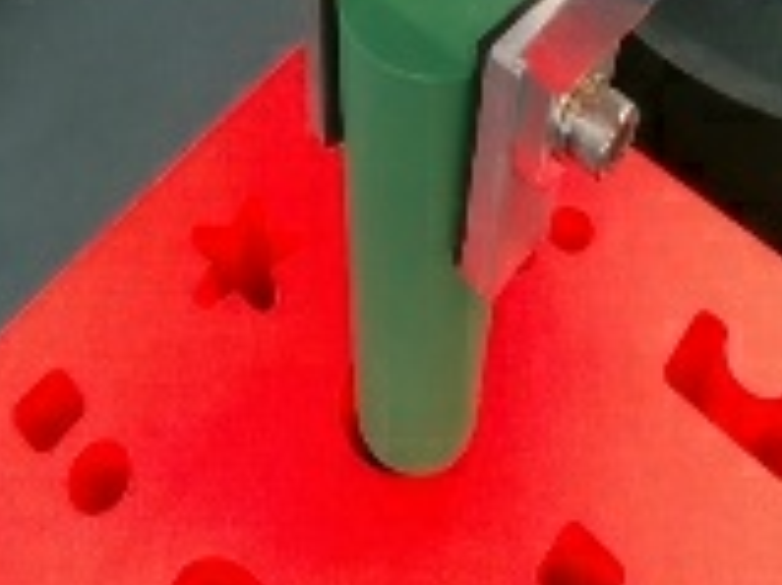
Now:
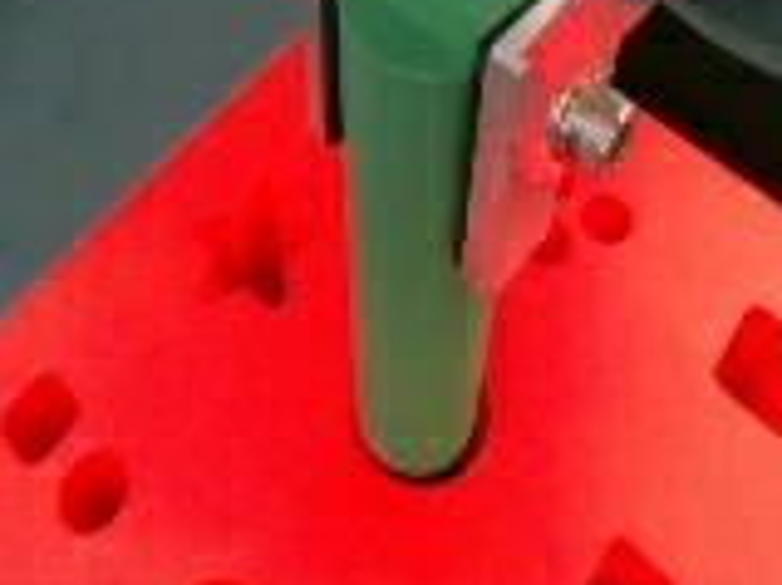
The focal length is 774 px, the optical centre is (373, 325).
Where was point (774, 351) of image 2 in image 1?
[719, 352]
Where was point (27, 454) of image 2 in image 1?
[37, 443]
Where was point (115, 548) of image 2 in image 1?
[119, 528]
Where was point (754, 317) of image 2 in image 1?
[702, 321]
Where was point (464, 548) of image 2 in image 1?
[433, 529]
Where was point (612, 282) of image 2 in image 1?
[573, 288]
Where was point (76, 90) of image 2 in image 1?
[79, 101]
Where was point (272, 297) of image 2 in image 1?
[262, 302]
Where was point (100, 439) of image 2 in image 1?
[104, 431]
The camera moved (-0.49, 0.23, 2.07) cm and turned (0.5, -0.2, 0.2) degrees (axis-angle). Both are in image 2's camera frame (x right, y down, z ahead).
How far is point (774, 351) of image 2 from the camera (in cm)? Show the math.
In image 1: (719, 352)
Lens distortion: small
Without the rotation = (719, 352) rotated by (-0.5, 0.2, -0.2) degrees = (722, 358)
Shift in x = 722 - 774 = -52 px
Pixels from centre = 722 - 373 = 349 px
Depth = (focal length * move right - pixels from centre * move ahead) / shift = (774 * (-0.49) - 349 * 2.07) / (-52) = (-379.26 - 722.43) / (-52) = -1101.69 / (-52) = 21.2 cm
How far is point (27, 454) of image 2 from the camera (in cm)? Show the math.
In image 1: (37, 443)
Lens distortion: small, but non-square pixels can throw off triangulation
Estimated depth ≈ 21.7 cm
